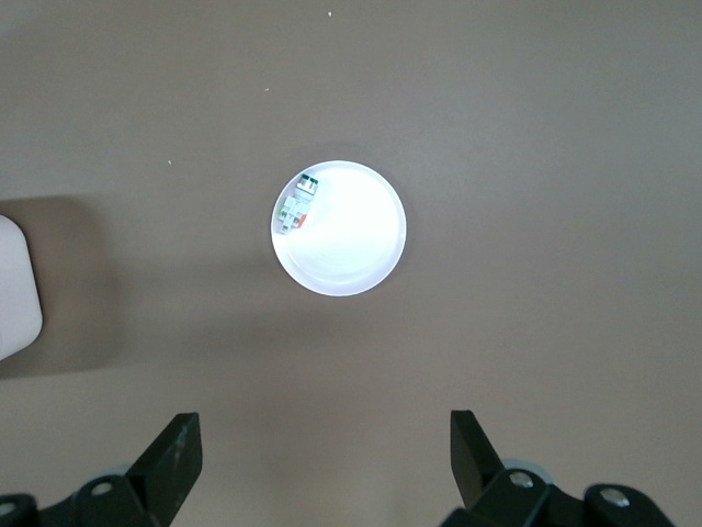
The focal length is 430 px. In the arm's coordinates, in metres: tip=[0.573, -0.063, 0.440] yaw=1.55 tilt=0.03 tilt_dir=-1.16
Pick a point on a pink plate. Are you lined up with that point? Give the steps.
Pink plate: at (357, 236)
Spot straight below the gripper: (351, 267)
Offset right in the image ≈ 0.009 m
Offset up in the image ≈ 0.044 m
Image right, in the arm's axes = (cos(yaw), sin(yaw)) = (cos(1.55), sin(1.55)) = (0.021, 1.000)
Image up, in the arm's axes = (-sin(yaw), cos(yaw)) = (-1.000, 0.021)
Move = offset right × image right + offset up × image up = 0.009 × (0.021, 1.000) + 0.044 × (-1.000, 0.021) = (-0.044, 0.010) m
New position = tip + move = (0.573, -0.063) + (-0.044, 0.010) = (0.529, -0.053) m
Distance to move = √((-0.044)² + 0.010²) = 0.045 m
Lined up (within 0.02 m)? 0.045 ≥ 0.02, so no
